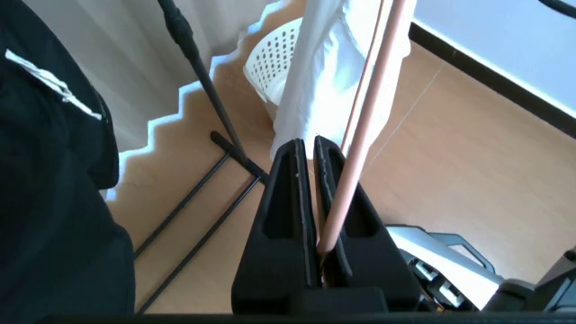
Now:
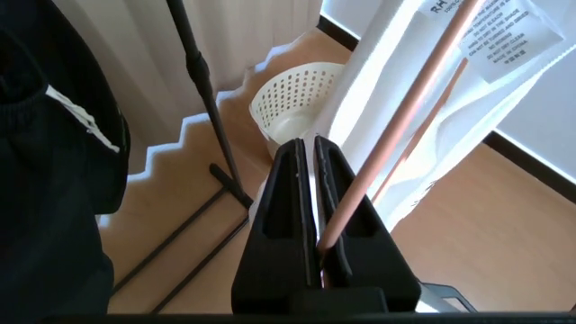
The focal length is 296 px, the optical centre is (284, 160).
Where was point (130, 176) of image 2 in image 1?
[133, 150]
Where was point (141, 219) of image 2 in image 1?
[149, 191]
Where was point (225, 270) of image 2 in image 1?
[235, 234]
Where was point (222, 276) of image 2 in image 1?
[233, 240]
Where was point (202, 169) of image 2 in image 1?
[203, 137]
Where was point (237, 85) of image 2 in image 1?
[231, 47]
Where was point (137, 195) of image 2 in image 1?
[142, 168]
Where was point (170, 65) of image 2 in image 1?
[157, 31]
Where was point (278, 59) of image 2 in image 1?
[273, 17]
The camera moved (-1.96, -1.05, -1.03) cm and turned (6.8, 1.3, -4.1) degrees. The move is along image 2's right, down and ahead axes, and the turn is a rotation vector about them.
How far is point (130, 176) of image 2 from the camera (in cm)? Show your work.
In image 1: (133, 150)
Lens distortion: small
With the camera's turn undone = (133, 150) rotated by (-6.8, -1.3, 4.1) degrees = (124, 174)
Parallax in x = 124 - 130 = -6 px, too small to triangulate
Estimated depth: about 125.4 cm
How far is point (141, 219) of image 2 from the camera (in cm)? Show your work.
In image 1: (149, 191)
Lens distortion: small
With the camera's turn undone = (149, 191) rotated by (-6.8, -1.3, 4.1) degrees = (135, 217)
Parallax in x = 135 - 141 = -6 px, too small to triangulate
Estimated depth: about 118.8 cm
